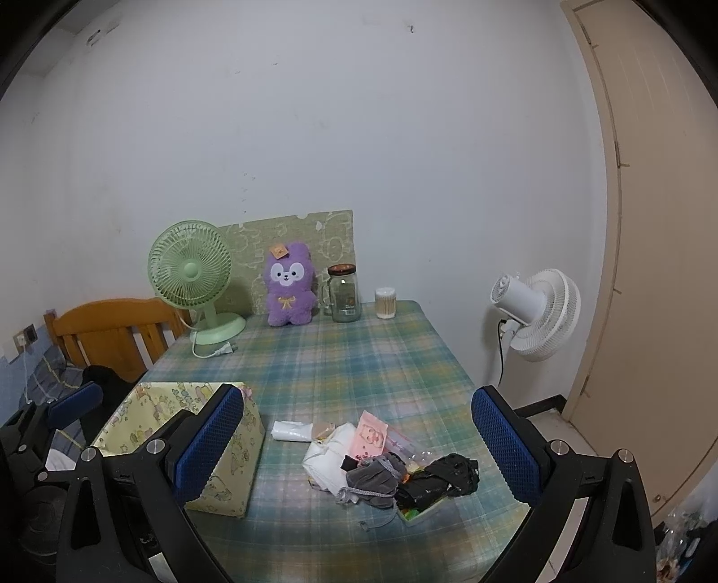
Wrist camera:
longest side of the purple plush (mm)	185
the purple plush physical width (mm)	122
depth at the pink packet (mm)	295
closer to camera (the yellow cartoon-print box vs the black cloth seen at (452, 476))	black cloth
